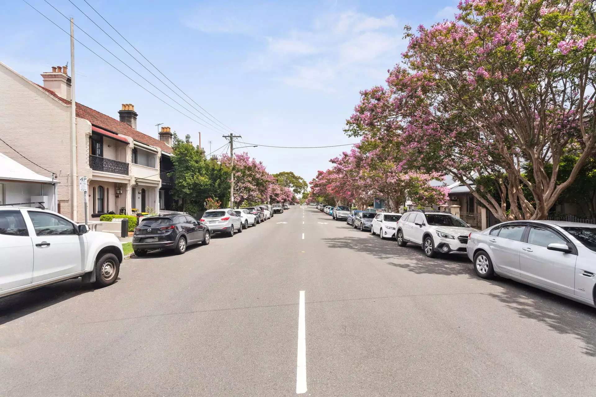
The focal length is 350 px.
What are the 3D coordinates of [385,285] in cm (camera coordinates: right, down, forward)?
(184, 184, 743)

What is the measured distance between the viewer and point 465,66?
11141 millimetres

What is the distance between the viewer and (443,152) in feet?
41.6

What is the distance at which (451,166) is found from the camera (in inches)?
526

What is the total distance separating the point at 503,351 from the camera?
419cm

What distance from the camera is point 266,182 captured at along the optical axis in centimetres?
4500

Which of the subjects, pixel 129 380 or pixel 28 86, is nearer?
pixel 129 380

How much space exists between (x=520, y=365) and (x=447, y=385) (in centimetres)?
108

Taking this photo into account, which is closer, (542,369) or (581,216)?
(542,369)

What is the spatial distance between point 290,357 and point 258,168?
3691 centimetres

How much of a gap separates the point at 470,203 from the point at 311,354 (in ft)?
83.1

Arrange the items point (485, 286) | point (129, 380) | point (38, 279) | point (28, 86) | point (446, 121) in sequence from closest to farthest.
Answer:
1. point (129, 380)
2. point (38, 279)
3. point (485, 286)
4. point (446, 121)
5. point (28, 86)

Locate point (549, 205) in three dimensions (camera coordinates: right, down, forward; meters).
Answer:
(8.16, 0.23, 11.43)

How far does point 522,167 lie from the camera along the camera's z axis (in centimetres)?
1572

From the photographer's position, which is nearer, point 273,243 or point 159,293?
point 159,293

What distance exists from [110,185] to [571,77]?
957 inches

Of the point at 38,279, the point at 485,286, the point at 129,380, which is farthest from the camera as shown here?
the point at 485,286

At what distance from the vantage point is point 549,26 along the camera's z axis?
31.8 feet

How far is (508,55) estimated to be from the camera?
977cm

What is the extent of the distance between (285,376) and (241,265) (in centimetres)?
648

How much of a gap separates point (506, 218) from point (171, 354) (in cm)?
1312

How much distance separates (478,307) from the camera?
5.91 m

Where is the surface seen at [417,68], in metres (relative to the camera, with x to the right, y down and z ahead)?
(4.31, -4.70, 12.70)
